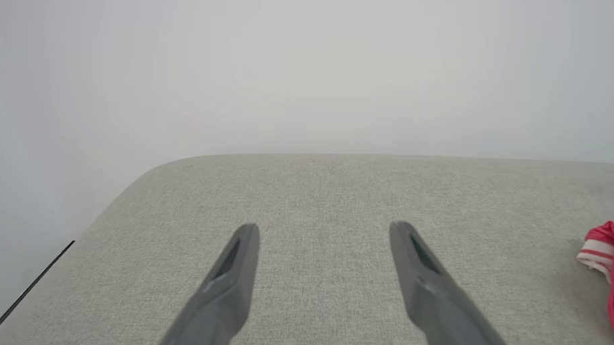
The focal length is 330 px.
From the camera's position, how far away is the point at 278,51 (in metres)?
0.542

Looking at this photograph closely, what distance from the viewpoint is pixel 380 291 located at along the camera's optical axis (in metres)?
0.244

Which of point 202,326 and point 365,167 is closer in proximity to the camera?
point 202,326

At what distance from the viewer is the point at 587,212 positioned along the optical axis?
1.010ft

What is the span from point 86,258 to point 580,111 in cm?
78.0

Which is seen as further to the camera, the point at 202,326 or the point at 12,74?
the point at 12,74

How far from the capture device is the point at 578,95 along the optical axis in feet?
1.811

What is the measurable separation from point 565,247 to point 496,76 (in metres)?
0.373

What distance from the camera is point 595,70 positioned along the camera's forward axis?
1.739 feet

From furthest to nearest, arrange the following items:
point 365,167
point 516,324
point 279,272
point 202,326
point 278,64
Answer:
point 278,64 > point 365,167 > point 279,272 > point 516,324 > point 202,326

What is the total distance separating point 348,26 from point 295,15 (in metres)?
0.084

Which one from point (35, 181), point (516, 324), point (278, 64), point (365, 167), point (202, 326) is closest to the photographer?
point (202, 326)

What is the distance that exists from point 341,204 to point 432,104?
33.0 centimetres

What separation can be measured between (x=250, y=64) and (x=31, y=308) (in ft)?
1.420

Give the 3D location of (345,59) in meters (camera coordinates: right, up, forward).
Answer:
(0.062, 0.187, 0.541)

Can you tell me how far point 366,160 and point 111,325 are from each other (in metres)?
0.324

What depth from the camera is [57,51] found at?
1.890 ft

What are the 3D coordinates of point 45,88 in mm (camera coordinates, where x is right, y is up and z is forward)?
(-482, 155, 614)

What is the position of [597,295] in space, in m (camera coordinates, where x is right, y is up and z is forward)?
(0.217, -0.093, 0.224)

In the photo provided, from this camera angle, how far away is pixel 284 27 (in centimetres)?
52.3

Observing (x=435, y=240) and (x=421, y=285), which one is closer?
(x=421, y=285)

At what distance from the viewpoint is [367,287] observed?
0.814 feet

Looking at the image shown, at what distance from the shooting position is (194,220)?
0.346 m
